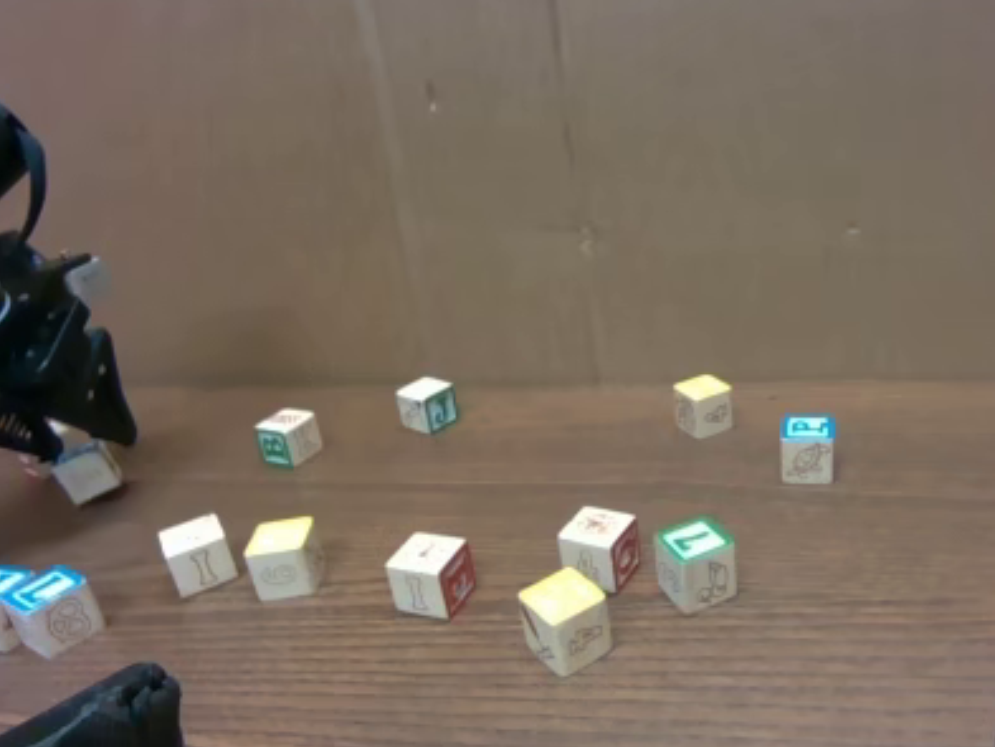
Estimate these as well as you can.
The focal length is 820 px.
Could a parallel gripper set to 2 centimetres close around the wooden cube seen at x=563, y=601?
nope
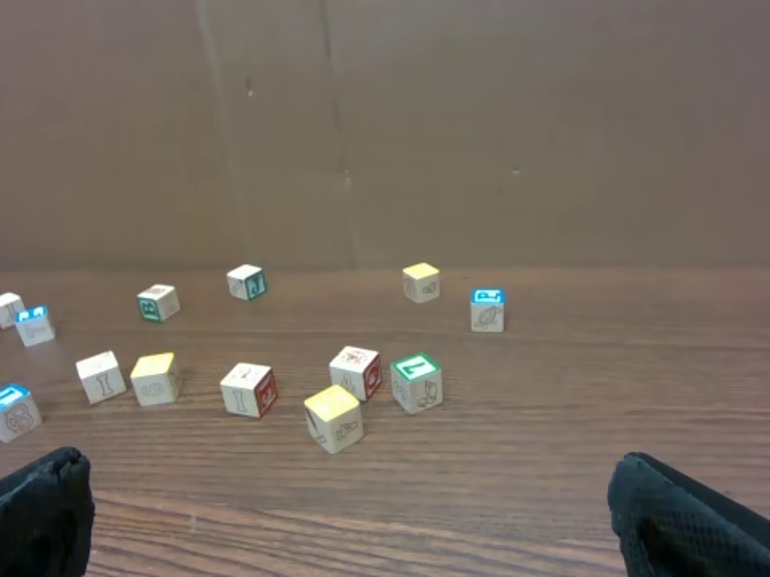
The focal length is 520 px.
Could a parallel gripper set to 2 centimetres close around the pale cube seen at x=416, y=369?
nope
